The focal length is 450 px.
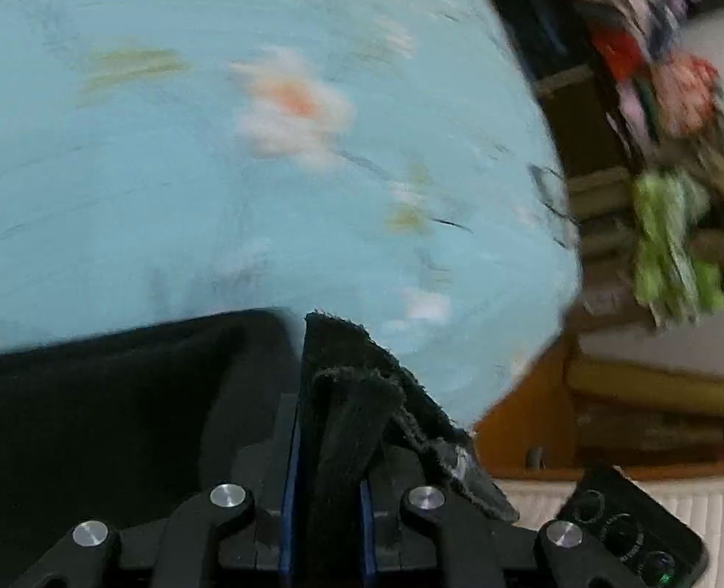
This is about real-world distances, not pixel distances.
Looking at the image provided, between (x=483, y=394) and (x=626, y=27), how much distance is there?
5.454 ft

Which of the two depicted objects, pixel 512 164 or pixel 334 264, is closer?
pixel 334 264

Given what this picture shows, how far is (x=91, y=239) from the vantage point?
0.16m

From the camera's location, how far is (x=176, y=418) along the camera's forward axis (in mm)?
177

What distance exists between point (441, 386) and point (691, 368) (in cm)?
224.8

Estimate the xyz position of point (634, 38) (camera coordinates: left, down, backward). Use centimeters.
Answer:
(-105.9, -95.8, -128.2)

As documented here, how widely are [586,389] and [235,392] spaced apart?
92.39 inches

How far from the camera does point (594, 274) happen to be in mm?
1735

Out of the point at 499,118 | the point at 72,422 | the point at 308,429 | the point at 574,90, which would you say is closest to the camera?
the point at 308,429

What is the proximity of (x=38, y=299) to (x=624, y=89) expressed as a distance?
73.43 inches

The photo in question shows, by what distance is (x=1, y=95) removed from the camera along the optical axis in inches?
5.33

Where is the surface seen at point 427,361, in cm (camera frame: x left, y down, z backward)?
(-5.1, 5.2, -34.8)

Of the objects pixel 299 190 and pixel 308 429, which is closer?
pixel 308 429

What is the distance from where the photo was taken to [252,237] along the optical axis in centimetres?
22.7

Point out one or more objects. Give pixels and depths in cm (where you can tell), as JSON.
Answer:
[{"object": "black phone", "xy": [635, 540]}, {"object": "light blue flowered sheet", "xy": [116, 58], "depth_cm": 17.9}]

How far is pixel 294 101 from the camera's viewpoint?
0.862 ft

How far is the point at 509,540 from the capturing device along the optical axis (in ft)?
0.24

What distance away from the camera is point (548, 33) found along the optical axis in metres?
1.49
